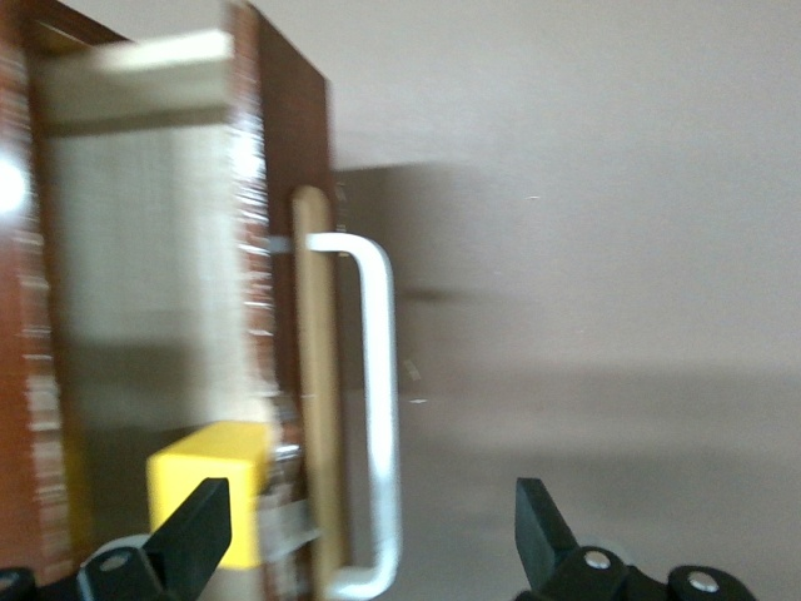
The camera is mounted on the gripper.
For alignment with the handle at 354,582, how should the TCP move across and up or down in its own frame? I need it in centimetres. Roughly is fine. Left 1 centimetre; down 7 centimetres.
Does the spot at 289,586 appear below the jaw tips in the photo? Yes.
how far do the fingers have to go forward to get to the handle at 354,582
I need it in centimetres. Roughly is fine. Approx. 5 centimetres.
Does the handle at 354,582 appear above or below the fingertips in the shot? The handle at 354,582 appears below the fingertips in the shot.
